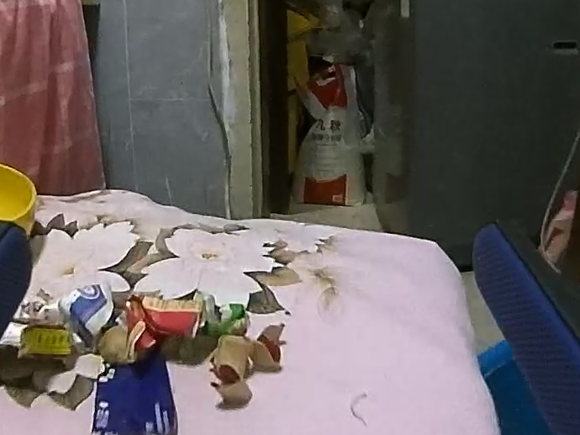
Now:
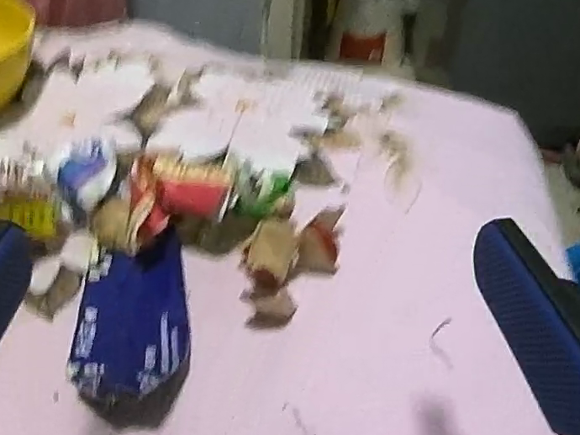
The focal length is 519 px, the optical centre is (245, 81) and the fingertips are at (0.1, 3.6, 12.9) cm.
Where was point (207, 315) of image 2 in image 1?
[187, 402]
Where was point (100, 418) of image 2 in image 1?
out of view
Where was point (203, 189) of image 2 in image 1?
[179, 315]
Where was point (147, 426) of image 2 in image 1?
out of view
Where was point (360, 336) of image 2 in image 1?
[300, 409]
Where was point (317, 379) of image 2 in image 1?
out of view
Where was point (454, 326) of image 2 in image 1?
[369, 399]
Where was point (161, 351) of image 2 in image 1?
[156, 425]
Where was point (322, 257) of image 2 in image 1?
[269, 359]
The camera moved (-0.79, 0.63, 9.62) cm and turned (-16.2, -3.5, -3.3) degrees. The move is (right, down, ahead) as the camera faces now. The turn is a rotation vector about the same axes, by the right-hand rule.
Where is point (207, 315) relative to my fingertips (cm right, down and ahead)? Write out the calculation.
Match in image 1: (187, 402)
Lens distortion: too large to triangulate
Depth by eye ≈ 19.9 cm
Right of the camera ≈ -1.6 cm
Down from the camera ≈ 9.7 cm
Offset = (right, down, depth) - fingertips = (-1.6, 9.7, 19.9) - (0.1, 3.6, 12.9) = (-1.7, 6.1, 7.0) cm
Would closing now pinch that exact spot? no
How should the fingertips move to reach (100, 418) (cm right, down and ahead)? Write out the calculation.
Match in image 1: out of view, so can't triangulate
Depth by eye ≈ 14.9 cm
Right of the camera ≈ -5.1 cm
Down from the camera ≈ 11.9 cm
Offset = (right, down, depth) - fingertips = (-5.1, 11.9, 14.9) - (0.1, 3.6, 12.9) = (-5.2, 8.3, 2.0) cm
Would closing now pinch that exact spot? no
